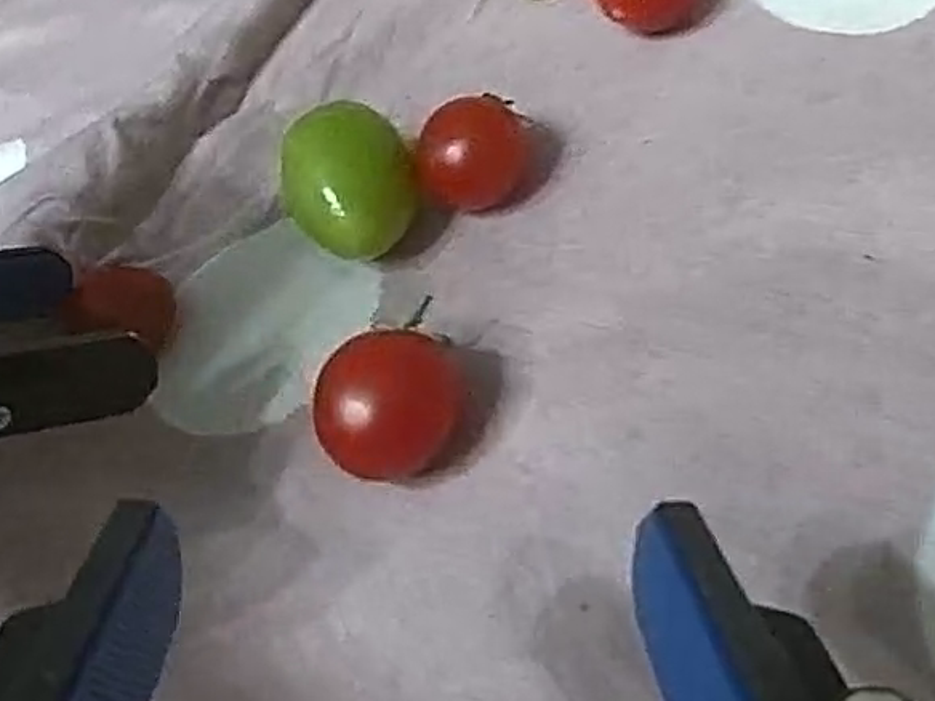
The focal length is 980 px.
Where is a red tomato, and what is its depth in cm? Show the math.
Pixel: (393, 402)
Endpoints: (354, 477), (423, 333)
Span in the image = sqrt((423 - 354)^2 + (477 - 333)^2) = 160 px
Actual span ≈ 3.2 cm
Distance = focal length * actual span / span in the image = 980 * 3.2 / 160 = 19.6 cm
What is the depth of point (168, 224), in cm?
28.1
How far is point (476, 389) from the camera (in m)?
0.211
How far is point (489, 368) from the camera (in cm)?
21.3
